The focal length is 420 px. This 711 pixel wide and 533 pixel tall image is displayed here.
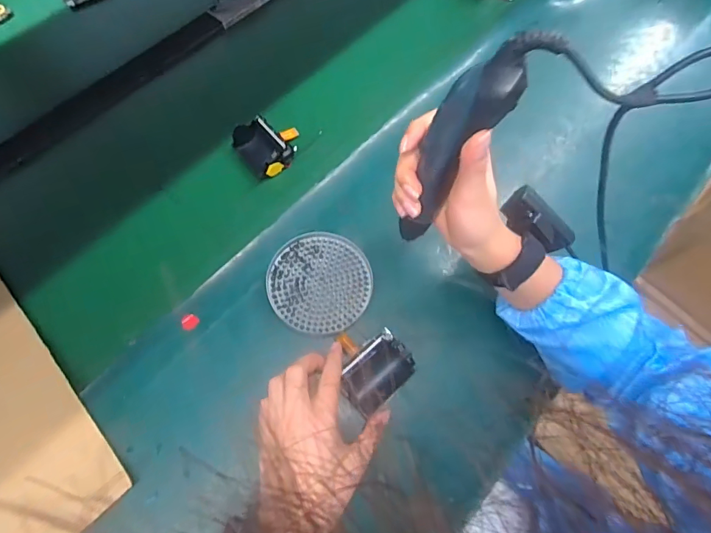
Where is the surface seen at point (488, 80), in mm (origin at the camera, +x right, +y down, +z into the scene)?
(88, -123, 280)

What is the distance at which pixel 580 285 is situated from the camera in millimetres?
402

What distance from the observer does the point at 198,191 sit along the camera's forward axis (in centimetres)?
50.9

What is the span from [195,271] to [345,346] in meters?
0.20

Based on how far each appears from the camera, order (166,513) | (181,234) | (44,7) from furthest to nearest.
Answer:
(44,7)
(181,234)
(166,513)

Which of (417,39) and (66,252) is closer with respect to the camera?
(66,252)

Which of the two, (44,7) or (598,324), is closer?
(598,324)

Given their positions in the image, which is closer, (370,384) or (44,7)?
(370,384)

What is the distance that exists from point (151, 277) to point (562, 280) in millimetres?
437

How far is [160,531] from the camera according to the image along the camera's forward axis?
387mm

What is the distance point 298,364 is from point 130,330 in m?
0.20

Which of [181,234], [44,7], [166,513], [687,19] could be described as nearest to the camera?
[166,513]

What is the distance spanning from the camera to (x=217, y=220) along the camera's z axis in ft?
1.64

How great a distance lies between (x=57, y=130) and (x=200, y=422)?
1.419 feet

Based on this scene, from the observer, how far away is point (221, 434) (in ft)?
1.44

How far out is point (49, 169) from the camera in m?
0.55

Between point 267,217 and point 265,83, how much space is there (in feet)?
1.14

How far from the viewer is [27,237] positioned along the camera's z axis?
51.7 centimetres

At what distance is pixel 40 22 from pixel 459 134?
27.16 inches

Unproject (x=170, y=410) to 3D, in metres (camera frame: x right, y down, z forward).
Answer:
(-0.190, 0.148, 0.432)

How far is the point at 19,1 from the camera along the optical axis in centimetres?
62.0

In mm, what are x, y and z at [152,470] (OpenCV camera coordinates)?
(-197, 198, 408)

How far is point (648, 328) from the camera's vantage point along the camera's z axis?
396 mm
